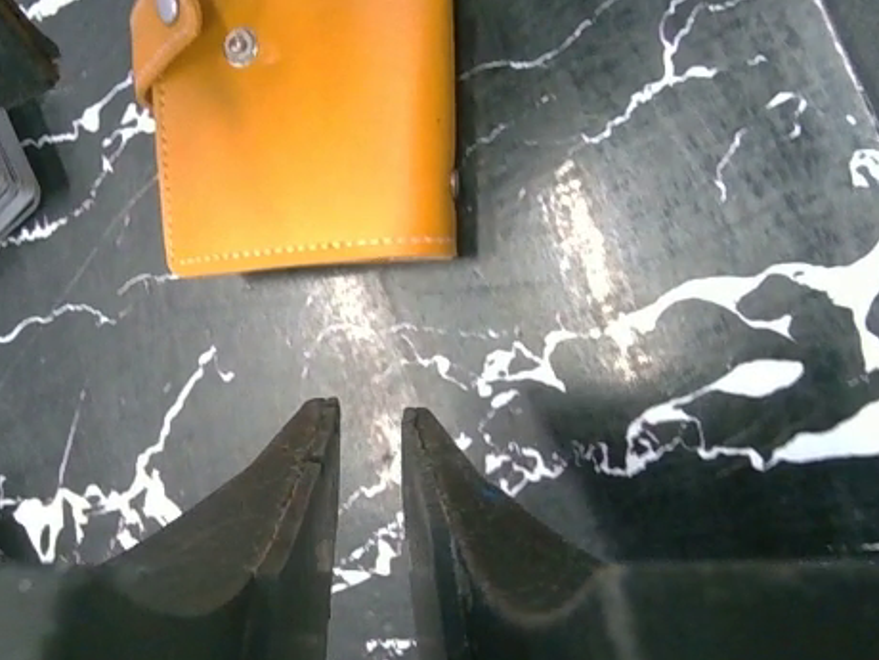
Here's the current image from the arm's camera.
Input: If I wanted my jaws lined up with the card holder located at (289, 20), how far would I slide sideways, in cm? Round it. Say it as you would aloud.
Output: left by two centimetres
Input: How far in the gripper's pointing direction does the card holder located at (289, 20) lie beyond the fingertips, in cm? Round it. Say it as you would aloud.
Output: nine centimetres
